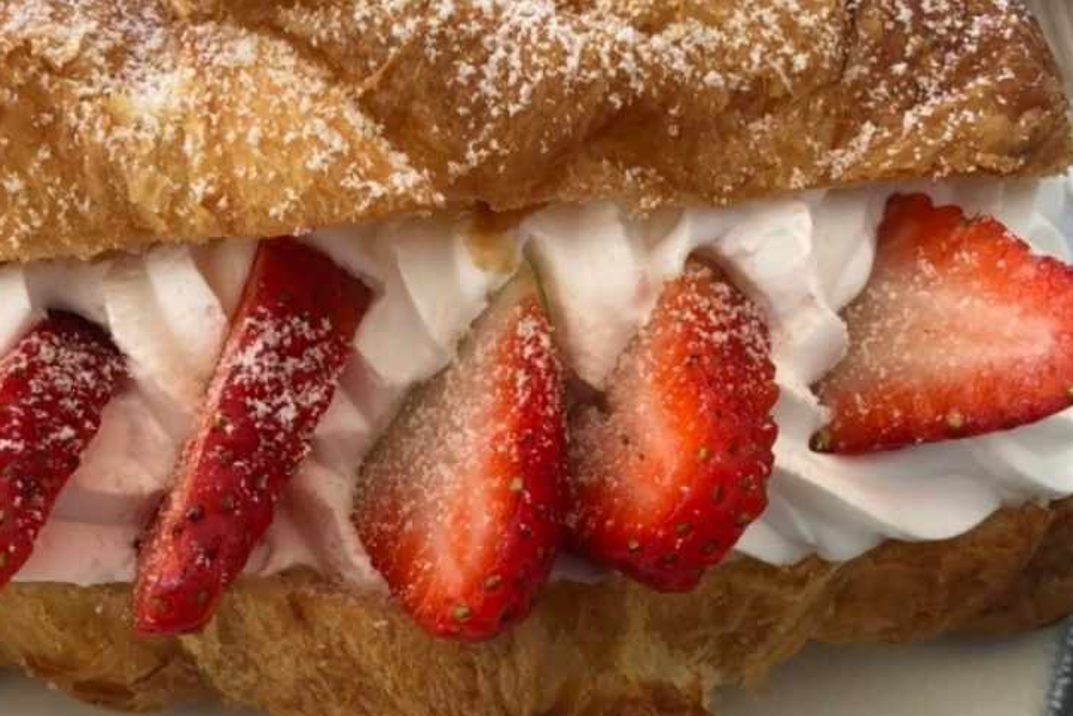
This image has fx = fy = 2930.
**Question:** In this picture, how far from the camera is the point at x=532, y=64 in mm? No need to be exact. Reply in plain English.
**Answer:** 294 mm, roughly.

**Question:** What distance is the strawberry croissant sandwich at x=357, y=296 from the camera at in mm? No need to be exact. Reply in plain English.
**Answer:** Roughly 305 mm from the viewpoint.

**Question:** Where along the depth axis is the croissant at x=363, y=112, counting from the camera in mm? No need to be exact. Reply in plain English.
**Answer:** Somewhere near 296 mm.

**Question:** What's the range from the camera to the whipped cream filling at x=398, y=343 in mm? No need to be exact. Reply in plain English.
**Answer:** 305 mm.

**Question:** Estimate the camera's range to the point at x=351, y=561. [mm] No need to be exact. Reply in plain English.
**Answer:** About 310 mm.

**Question:** What depth would a depth sensor at the camera report for the sliced strawberry at x=249, y=432 in mm? No need to be exact. Reply in plain English.
**Answer:** Close to 294 mm.

